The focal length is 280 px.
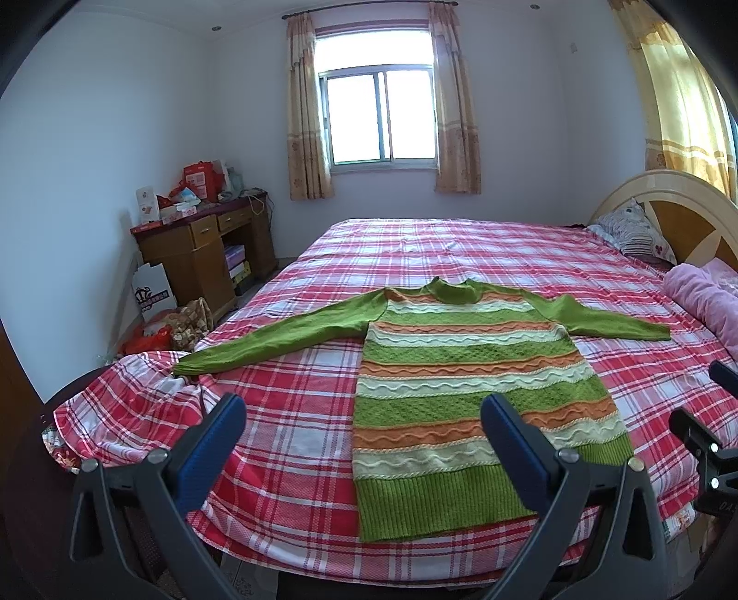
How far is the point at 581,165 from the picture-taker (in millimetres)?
1667

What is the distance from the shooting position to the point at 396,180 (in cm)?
217.5

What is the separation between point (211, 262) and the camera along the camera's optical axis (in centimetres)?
164.9

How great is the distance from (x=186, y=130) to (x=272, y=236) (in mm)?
1366

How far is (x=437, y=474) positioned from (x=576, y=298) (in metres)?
0.620

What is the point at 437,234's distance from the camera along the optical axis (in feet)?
3.929

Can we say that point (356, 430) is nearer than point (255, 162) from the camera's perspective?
Yes

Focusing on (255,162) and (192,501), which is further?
(255,162)

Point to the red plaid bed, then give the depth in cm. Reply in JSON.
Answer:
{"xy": [300, 416], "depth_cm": 37.0}

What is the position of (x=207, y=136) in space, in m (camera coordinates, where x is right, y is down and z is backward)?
(-1.459, -1.707, -2.019)

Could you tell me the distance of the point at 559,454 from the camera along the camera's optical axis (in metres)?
0.063

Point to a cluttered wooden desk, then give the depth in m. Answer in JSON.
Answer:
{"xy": [208, 249], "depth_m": 1.603}

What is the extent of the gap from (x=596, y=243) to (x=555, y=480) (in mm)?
1639

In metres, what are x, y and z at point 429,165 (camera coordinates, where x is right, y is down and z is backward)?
(0.585, -1.255, -2.103)

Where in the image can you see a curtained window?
[378,120]

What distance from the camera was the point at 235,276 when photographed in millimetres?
2042

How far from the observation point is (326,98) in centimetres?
192.9

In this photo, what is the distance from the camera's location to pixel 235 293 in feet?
6.768

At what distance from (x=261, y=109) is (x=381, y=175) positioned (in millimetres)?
1297

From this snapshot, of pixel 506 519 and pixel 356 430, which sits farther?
pixel 356 430
